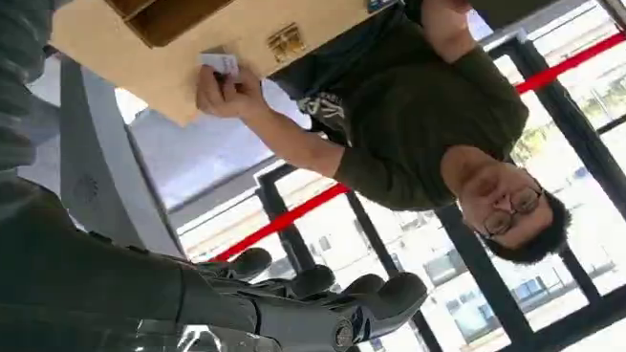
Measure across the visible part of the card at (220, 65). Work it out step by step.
Actual size ≈ 5.3 cm
Endpoints: (205, 65), (238, 65)
Apparent size = 238 - 205 = 33 px
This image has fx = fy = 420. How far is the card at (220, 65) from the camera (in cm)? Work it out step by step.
Distance from the camera = focal length * actual size / apparent size = 420 * 5.3 / 33 = 67.5 cm
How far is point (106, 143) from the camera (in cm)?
144.7
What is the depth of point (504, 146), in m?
0.979
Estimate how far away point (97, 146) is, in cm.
140.1
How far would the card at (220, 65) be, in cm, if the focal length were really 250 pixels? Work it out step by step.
Distance from the camera = focal length * actual size / apparent size = 250 * 5.3 / 33 = 40.2 cm
